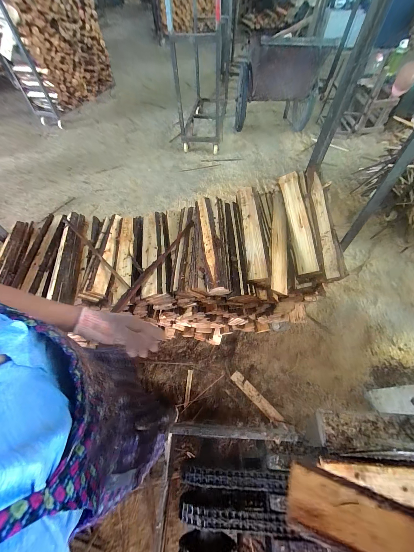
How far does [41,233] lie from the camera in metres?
0.915

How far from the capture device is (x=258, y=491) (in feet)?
1.412

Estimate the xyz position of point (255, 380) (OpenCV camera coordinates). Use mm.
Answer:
(289, 628, 1290)

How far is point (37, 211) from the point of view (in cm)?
188.9

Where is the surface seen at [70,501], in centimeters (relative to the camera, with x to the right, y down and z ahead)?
(-12.6, 20.8, 19.8)

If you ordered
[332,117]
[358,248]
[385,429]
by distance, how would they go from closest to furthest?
[385,429], [332,117], [358,248]

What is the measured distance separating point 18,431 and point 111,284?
0.668m

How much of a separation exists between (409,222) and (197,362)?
1954 mm

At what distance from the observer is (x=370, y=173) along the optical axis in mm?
2133

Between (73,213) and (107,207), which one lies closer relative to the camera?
(73,213)

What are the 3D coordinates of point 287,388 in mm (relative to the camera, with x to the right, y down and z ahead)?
(479, 668, 1270)

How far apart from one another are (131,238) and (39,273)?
365 mm

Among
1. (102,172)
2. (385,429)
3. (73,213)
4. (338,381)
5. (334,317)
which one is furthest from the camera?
(102,172)

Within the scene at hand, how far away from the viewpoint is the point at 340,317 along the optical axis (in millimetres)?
1489

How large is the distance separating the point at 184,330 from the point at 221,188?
160.0 centimetres

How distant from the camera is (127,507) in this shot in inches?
39.45

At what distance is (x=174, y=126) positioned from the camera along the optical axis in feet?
7.799

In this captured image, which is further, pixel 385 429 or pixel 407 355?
pixel 407 355

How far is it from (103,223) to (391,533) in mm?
1138

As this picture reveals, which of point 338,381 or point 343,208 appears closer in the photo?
point 338,381

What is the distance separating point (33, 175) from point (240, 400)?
2632 mm

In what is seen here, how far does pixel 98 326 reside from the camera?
40.9 centimetres

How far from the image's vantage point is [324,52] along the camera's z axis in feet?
6.250
